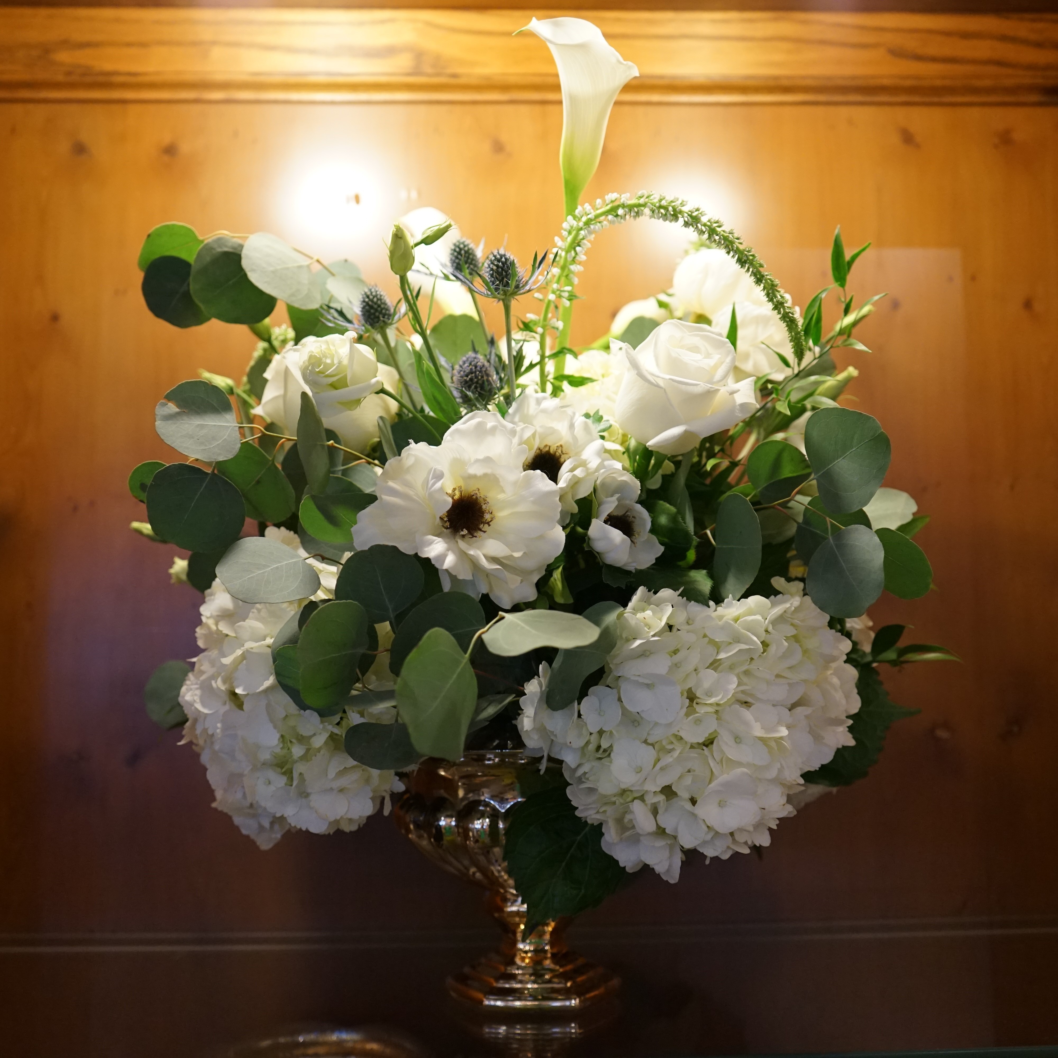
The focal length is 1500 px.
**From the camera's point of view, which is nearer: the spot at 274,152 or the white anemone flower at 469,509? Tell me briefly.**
Looks like the white anemone flower at 469,509.

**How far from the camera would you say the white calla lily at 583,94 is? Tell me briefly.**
0.796 metres.

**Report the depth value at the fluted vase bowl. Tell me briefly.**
Maybe 0.802 metres.

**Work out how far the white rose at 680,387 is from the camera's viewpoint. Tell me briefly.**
I'd estimate 0.724 metres.

